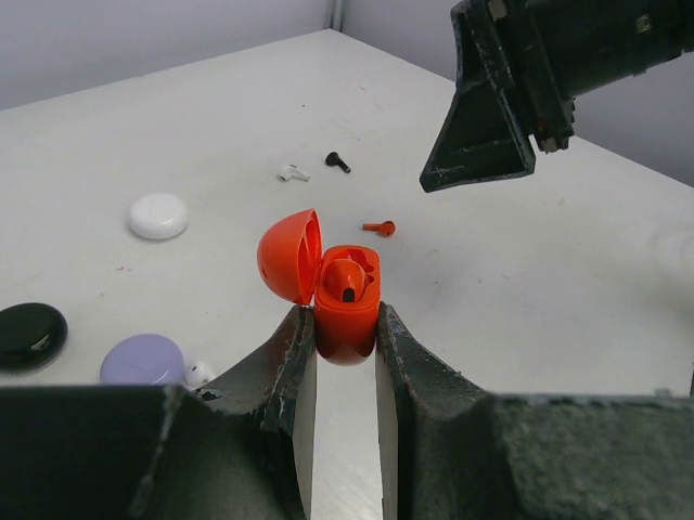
**Question:** How much greater is the camera distance to the point at (x=177, y=90) than to the point at (x=435, y=368)? In cm, please. Reply in plain English.
**Answer:** It's 46.2cm deeper.

**Question:** How much greater is the camera distance to the point at (x=93, y=150) than to the point at (x=111, y=375)? In cm, please. Reply in plain English.
**Answer:** It's 18.2cm deeper.

**Question:** How much greater is the camera distance to the point at (x=184, y=165) than to the point at (x=193, y=255)? In cm, please. Reply in plain English.
**Answer:** It's 8.4cm deeper.

**Question:** Between the point at (x=93, y=150) and the point at (x=193, y=255), what's the distance? In cm, please. Reply in plain English.
**Answer:** ~19.2cm

**Question:** How far does the camera sit from the point at (x=523, y=270)? In cm, please. Reply in plain English.
**Answer:** Roughly 41.2cm from the viewpoint.

**Question:** what's the real distance the point at (x=435, y=368) to the point at (x=177, y=90)
In cm, please. Reply in plain English.
**Answer:** The distance is about 57.8cm.

